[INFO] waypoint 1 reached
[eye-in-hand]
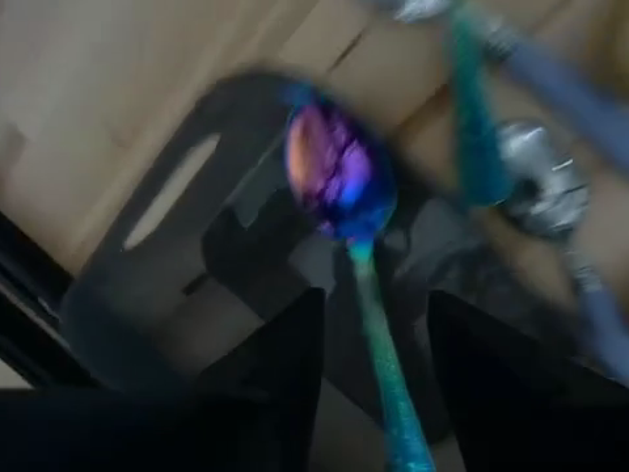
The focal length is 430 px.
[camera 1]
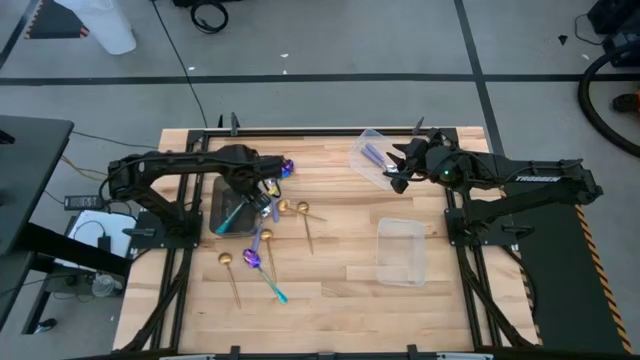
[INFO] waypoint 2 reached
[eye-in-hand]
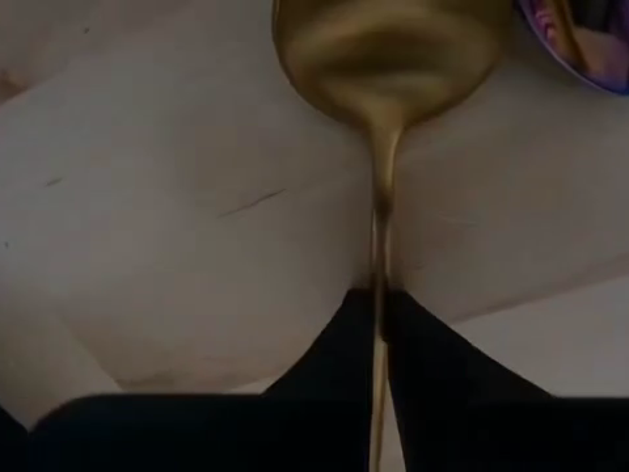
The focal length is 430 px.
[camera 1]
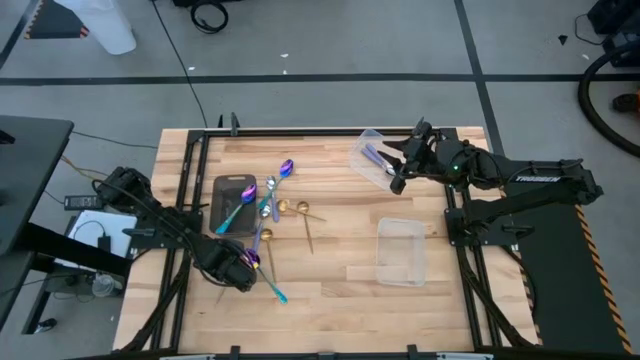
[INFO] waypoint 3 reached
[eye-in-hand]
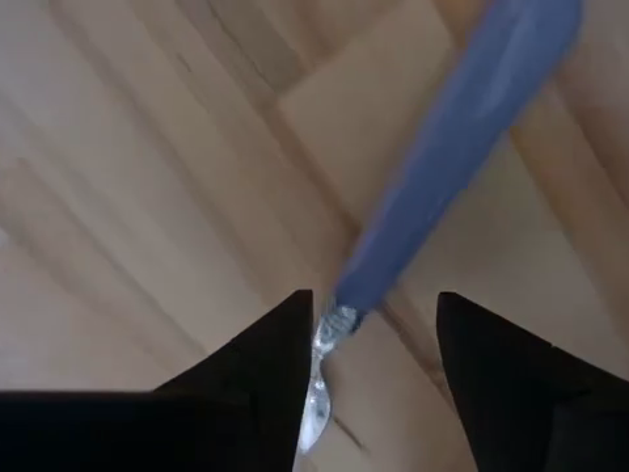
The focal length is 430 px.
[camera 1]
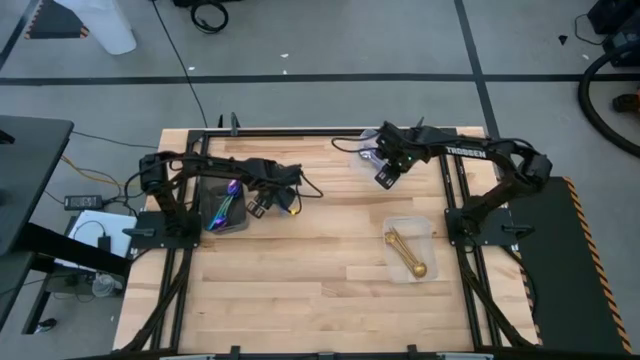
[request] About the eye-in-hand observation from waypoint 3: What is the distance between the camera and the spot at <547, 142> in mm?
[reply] 89 mm.
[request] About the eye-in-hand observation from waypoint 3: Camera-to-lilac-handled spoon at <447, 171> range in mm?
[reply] 93 mm.
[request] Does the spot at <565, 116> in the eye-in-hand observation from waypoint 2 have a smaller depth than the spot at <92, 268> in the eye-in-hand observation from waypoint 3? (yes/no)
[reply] Yes.
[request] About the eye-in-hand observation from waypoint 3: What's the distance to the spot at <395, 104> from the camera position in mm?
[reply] 93 mm.
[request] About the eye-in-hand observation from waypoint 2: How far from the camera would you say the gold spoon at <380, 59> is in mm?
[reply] 75 mm.
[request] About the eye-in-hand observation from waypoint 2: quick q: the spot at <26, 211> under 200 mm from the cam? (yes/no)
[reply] Yes.
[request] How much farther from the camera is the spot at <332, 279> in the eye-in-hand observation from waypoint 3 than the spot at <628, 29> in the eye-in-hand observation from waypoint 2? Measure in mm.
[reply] 51 mm.
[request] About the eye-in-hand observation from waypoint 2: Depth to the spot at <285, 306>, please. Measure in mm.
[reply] 107 mm.
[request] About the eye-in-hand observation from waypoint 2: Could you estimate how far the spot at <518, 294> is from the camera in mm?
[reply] 99 mm.
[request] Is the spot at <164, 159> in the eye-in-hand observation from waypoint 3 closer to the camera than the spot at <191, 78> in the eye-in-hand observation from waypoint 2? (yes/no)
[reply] No.
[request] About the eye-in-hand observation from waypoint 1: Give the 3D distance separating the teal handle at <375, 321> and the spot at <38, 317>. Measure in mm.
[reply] 204 mm.
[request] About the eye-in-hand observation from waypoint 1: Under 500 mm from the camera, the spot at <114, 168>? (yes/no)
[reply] Yes.
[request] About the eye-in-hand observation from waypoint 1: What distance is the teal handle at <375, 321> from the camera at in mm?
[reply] 178 mm.
